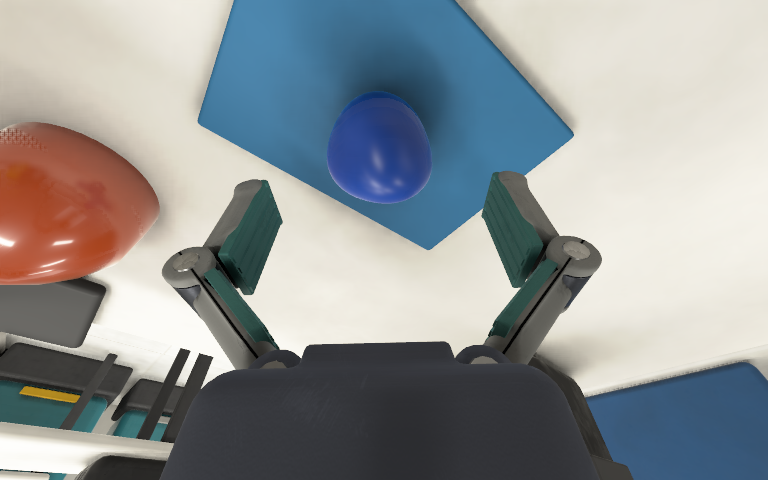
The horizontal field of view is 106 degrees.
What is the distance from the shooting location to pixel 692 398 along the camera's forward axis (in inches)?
72.77

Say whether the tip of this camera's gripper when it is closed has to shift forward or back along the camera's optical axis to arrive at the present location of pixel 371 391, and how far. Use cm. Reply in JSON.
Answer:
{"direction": "back", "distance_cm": 8.3}

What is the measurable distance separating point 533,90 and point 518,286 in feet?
0.41

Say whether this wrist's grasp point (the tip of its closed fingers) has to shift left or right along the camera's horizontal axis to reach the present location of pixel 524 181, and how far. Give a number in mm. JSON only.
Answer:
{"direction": "right", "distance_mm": 58}

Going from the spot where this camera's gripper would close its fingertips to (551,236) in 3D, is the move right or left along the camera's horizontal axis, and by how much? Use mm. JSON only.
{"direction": "right", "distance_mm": 57}

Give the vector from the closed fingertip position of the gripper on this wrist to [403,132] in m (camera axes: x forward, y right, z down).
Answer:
(0.008, 0.011, -0.033)

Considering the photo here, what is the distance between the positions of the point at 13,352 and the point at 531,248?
325.8cm

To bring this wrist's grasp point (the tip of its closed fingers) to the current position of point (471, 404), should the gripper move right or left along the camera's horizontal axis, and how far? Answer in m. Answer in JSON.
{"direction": "right", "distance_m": 0.016}

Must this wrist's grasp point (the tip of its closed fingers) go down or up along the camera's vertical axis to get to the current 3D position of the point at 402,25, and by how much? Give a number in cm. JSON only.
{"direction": "up", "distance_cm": 8.8}

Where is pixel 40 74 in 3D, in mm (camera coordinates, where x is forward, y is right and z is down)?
(171, -201, -97)

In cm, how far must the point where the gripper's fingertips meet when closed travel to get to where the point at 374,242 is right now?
14.1

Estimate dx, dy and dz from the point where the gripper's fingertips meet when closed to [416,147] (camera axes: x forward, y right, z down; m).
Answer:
(0.014, 0.018, -0.027)

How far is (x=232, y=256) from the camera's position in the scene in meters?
0.10

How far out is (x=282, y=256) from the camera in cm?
28.7

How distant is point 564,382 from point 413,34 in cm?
50.1

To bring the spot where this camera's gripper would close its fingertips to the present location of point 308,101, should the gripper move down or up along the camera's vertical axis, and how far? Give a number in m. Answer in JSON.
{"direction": "up", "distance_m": 0.062}

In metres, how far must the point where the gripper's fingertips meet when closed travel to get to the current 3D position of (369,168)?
0.02

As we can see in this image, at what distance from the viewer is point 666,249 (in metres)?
0.28

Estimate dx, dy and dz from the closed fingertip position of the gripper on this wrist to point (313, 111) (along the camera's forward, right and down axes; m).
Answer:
(0.043, -0.041, -0.058)

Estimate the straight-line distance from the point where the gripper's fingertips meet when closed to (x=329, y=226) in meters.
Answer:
0.13
